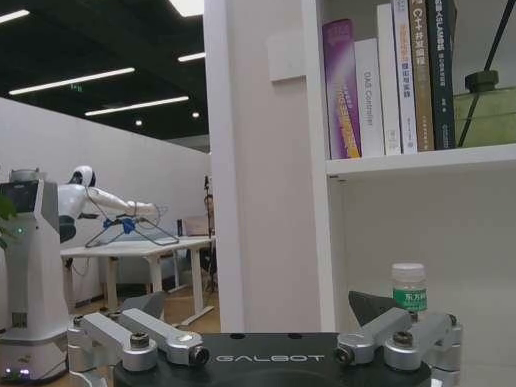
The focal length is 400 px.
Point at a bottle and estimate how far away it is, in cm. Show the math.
Pixel: (408, 275)
Edge pixels: (393, 292), (425, 291)
Span in pixels = √((425 − 393)² + (292 − 291)²) = 32 px
Physical span ≈ 3.9 cm
Distance = focal length × physical span ÷ span in pixels = 400 × 3.9 ÷ 32 = 48.8 cm
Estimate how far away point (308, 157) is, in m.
0.759
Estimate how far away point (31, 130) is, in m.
3.928
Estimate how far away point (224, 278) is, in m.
0.811
